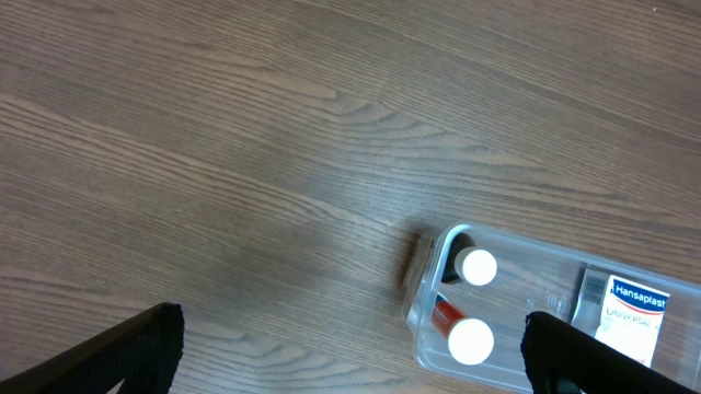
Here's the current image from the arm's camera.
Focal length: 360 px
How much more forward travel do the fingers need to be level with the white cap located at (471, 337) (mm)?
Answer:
121 millimetres
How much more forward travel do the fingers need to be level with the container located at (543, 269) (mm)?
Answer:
269 millimetres
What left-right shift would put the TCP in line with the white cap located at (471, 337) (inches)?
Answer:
right 3.5 inches
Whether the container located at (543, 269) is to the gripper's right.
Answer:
yes
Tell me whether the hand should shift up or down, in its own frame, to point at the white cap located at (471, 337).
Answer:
down
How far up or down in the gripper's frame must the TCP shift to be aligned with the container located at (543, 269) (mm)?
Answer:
down 189 millimetres
